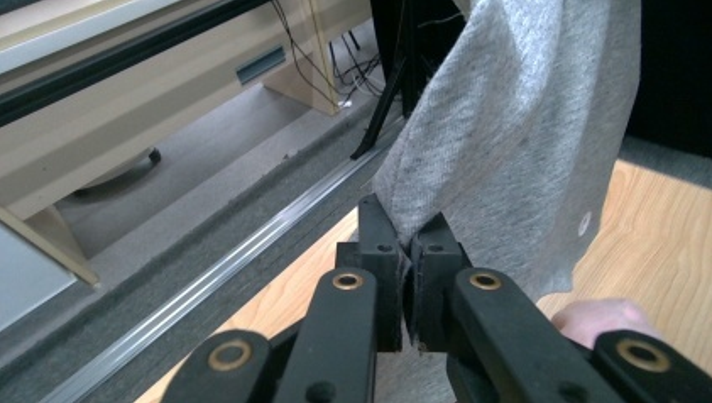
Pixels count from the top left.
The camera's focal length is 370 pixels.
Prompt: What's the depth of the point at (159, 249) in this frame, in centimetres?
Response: It's 129.1 centimetres away.

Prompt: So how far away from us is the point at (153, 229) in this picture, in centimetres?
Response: The camera is 136.4 centimetres from the point at (153, 229).

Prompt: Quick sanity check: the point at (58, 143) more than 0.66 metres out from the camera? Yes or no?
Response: yes

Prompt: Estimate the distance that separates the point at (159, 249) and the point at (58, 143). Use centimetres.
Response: Roughly 45.9 centimetres.

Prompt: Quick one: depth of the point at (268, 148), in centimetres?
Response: About 159.5 centimetres.

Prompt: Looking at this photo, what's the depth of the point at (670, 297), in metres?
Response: Its depth is about 0.357 metres.

